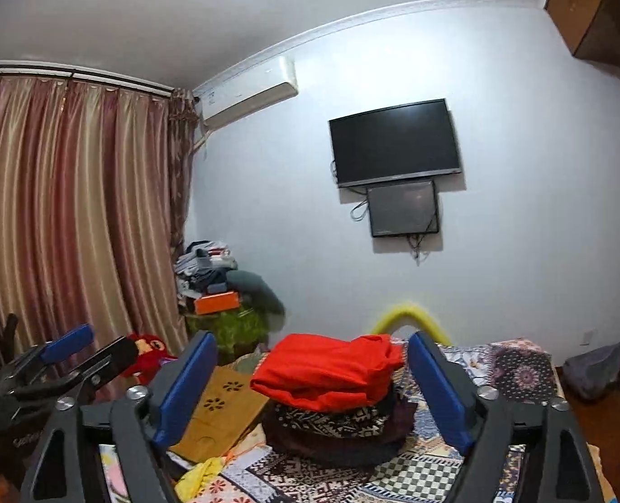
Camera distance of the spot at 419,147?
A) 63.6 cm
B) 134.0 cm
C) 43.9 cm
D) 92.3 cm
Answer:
B
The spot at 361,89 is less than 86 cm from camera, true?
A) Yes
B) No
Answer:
B
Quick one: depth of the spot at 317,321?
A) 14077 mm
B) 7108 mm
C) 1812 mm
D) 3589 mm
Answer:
C
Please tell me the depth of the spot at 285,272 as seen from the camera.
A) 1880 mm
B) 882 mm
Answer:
A
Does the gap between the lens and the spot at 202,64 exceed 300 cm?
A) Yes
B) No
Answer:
B
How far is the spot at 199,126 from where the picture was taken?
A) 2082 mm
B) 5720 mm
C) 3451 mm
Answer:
A
